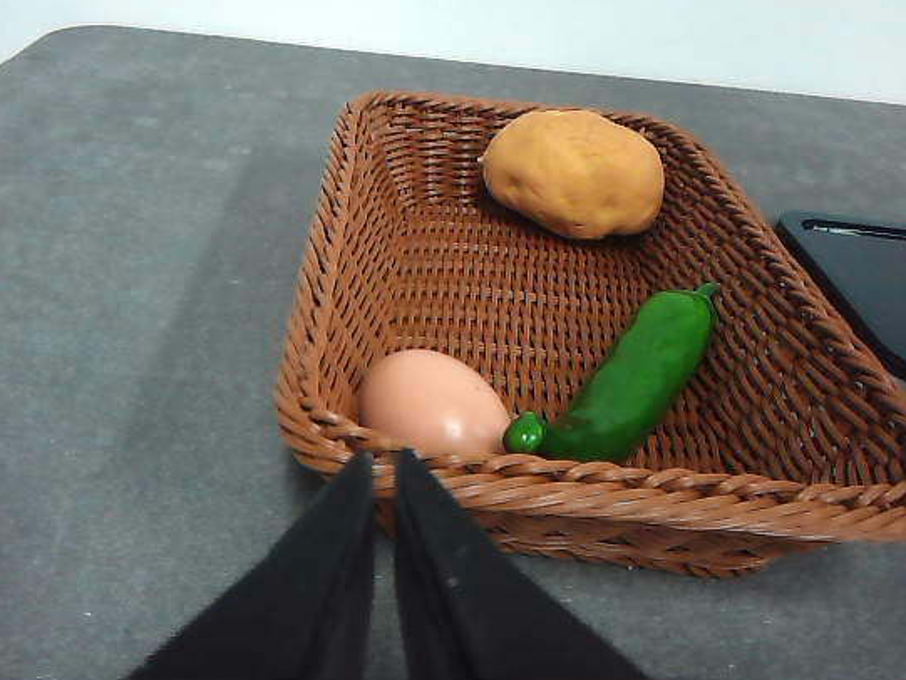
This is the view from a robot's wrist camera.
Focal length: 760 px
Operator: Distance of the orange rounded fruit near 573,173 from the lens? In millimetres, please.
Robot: 372 mm.
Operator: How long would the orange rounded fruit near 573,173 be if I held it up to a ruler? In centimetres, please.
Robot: 9.2 cm.
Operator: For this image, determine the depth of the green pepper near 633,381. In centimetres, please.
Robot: 27.4 cm.
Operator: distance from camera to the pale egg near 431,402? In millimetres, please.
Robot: 249 mm.
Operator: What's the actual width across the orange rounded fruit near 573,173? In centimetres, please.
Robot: 6.3 cm.
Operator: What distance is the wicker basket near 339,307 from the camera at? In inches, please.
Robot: 10.7 in.
